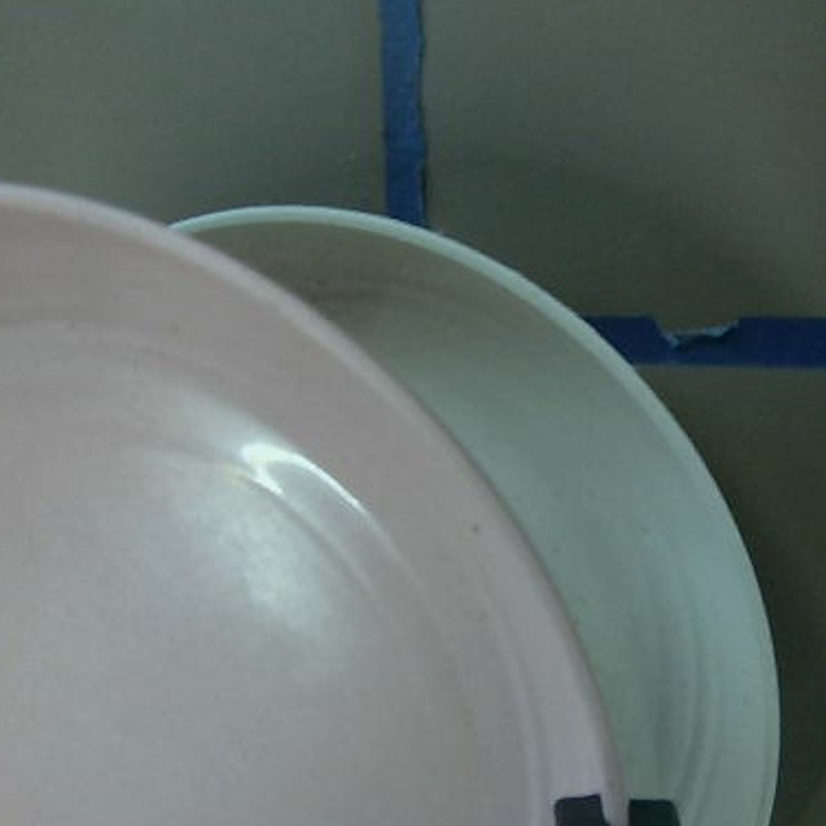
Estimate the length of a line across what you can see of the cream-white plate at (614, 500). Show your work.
True size ~ 13.2 cm
Edges: (338, 211), (776, 766)
Apparent size = sqrt((776 - 338)**2 + (766 - 211)**2) = 707 px
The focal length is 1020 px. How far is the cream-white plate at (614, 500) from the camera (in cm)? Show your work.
Depth = focal length * true size / apparent size = 1020 * 13.2 / 707 = 19.0 cm
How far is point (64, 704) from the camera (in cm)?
18.6
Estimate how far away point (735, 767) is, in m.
0.200
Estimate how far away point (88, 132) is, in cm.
23.8
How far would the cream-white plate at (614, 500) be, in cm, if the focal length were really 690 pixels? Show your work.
Depth = focal length * true size / apparent size = 690 * 13.2 / 707 = 12.9 cm
